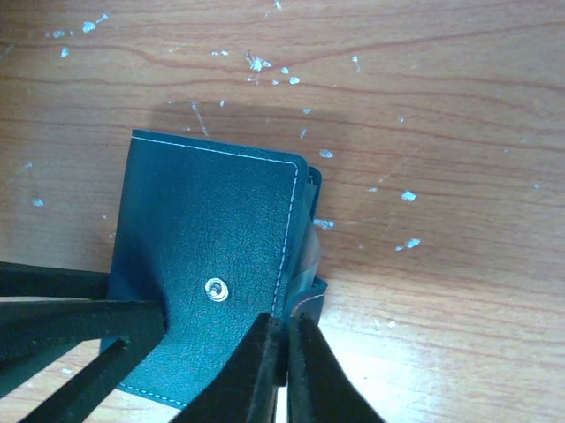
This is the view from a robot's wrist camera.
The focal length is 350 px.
Operator: Range to the spot at pixel <111, 124>? A rough figure will do. Tell me briefly.
Robot: The camera is 15 centimeters from the spot at pixel <111, 124>.
Operator: Estimate the camera's range to the spot at pixel <13, 134>. A rough figure will do. Tell me briefly.
Robot: The camera is 17 centimeters from the spot at pixel <13, 134>.
Operator: Give me the depth of the spot at pixel <45, 270>. A rough figure will do. Tell me briefly.
Robot: Around 13 centimeters.
Operator: the spot at pixel <381, 393> vs the spot at pixel <296, 345>, which is further away
Tell me briefly.
Robot: It would be the spot at pixel <381, 393>.
